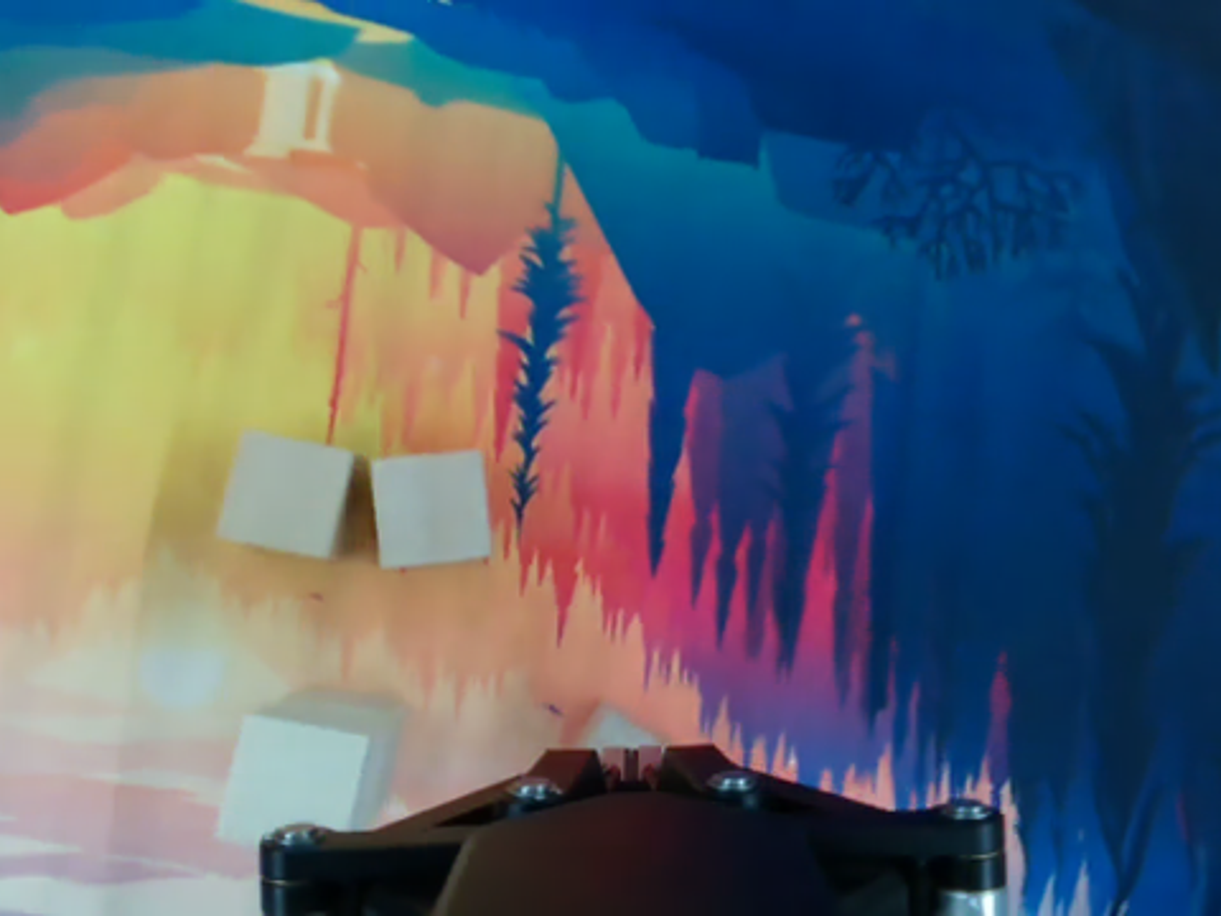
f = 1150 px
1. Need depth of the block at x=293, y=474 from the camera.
It's about 311 mm away.
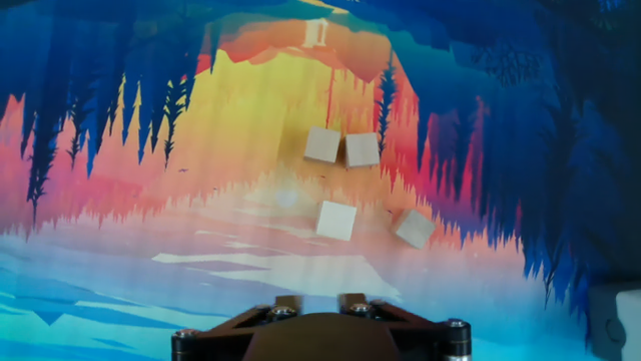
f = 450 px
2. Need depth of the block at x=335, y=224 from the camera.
It's about 392 mm away.
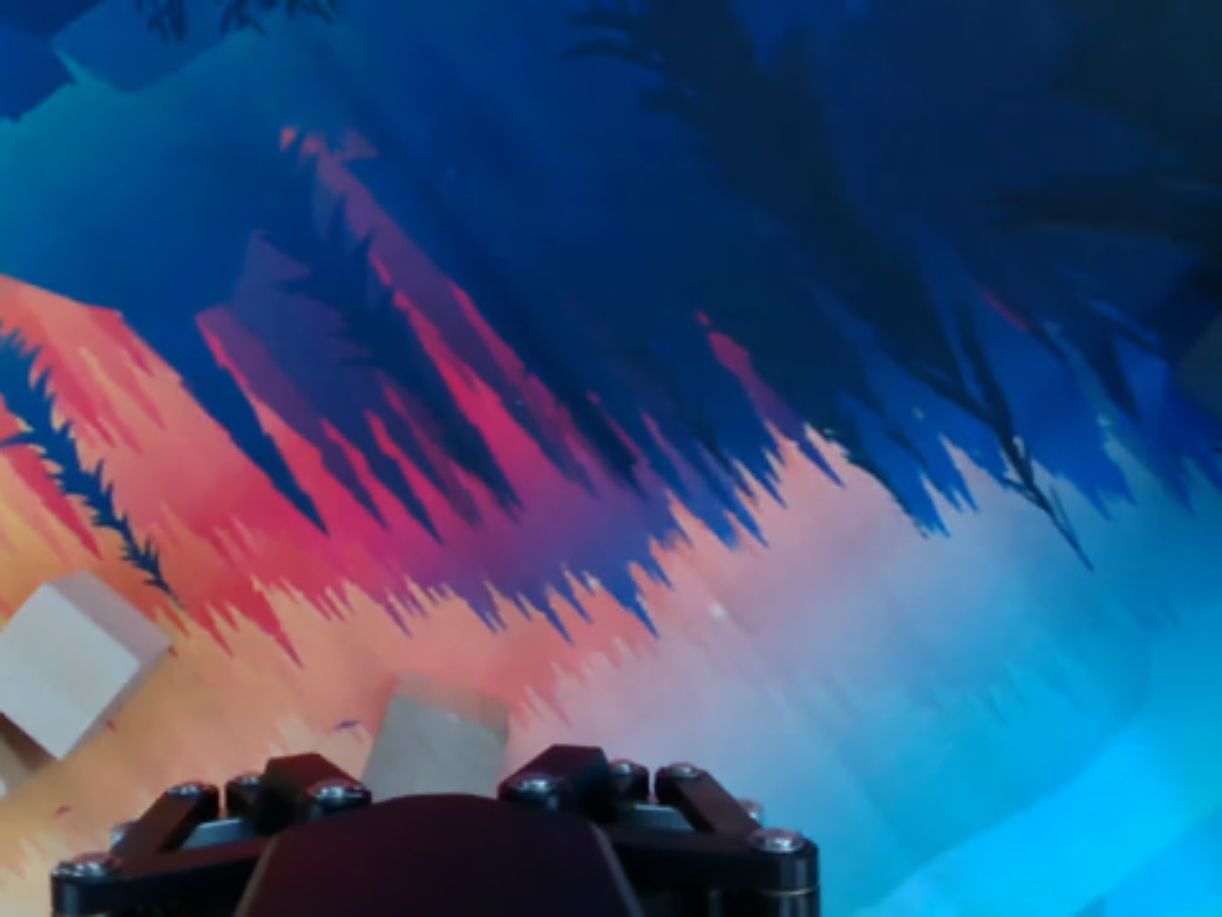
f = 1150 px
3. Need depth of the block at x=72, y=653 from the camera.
It's about 269 mm away.
